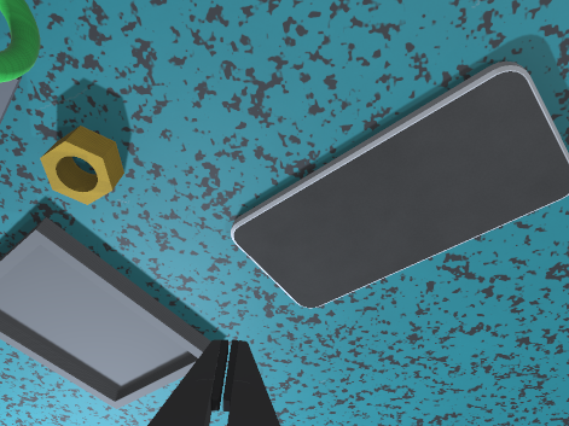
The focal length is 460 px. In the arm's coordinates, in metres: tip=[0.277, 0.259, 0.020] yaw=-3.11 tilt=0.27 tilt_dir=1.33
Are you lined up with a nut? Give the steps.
Nut: at (75, 176)
Going straight down, the gripper lands at: (269, 151)
Offset right in the picture ≈ -0.101 m
Offset up in the picture ≈ -0.019 m
Picture right, in the arm's axes = (cos(yaw), sin(yaw)) = (cos(-3.11), sin(-3.11)) = (-1.000, -0.032)
Picture up, in the arm's axes = (-sin(yaw), cos(yaw)) = (0.032, -1.000)
Move = offset right × picture right + offset up × picture up = -0.101 × (-1.000, -0.032) + (-0.019) × (0.032, -1.000) = (0.100, 0.022) m
New position = tip + move = (0.277, 0.259) + (0.100, 0.022) = (0.377, 0.281) m
Distance to move = √(0.100² + 0.022²) = 0.102 m
Lined up (within 0.02 m)? 0.102 ≥ 0.02, so no
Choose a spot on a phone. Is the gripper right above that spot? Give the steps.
Phone: at (413, 190)
Going straight down, the gripper lands at: (269, 151)
Offset right in the picture ≈ 0.071 m
Offset up in the picture ≈ -0.010 m
Picture right, in the arm's axes = (cos(yaw), sin(yaw)) = (cos(-3.11), sin(-3.11)) = (-1.000, -0.032)
Picture up, in the arm's axes = (-sin(yaw), cos(yaw)) = (0.032, -1.000)
Move = offset right × picture right + offset up × picture up = 0.071 × (-1.000, -0.032) + (-0.010) × (0.032, -1.000) = (-0.071, 0.008) m
New position = tip + move = (0.277, 0.259) + (-0.071, 0.008) = (0.206, 0.267) m
Distance to move = √((-0.071)² + 0.008²) = 0.071 m
Lined up (within 0.02 m)? 0.071 ≥ 0.02, so no
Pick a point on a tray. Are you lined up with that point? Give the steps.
Tray: at (81, 317)
Going straight down, the gripper lands at: (269, 151)
Offset right in the picture ≈ -0.125 m
Offset up in the picture ≈ -0.139 m
Picture right, in the arm's axes = (cos(yaw), sin(yaw)) = (cos(-3.11), sin(-3.11)) = (-1.000, -0.032)
Picture up, in the arm's axes = (-sin(yaw), cos(yaw)) = (0.032, -1.000)
Move = offset right × picture right + offset up × picture up = -0.125 × (-1.000, -0.032) + (-0.139) × (0.032, -1.000) = (0.121, 0.143) m
New position = tip + move = (0.277, 0.259) + (0.121, 0.143) = (0.398, 0.402) m
Distance to move = √(0.121² + 0.143²) = 0.187 m
Lined up (within 0.02 m)? 0.187 ≥ 0.02, so no
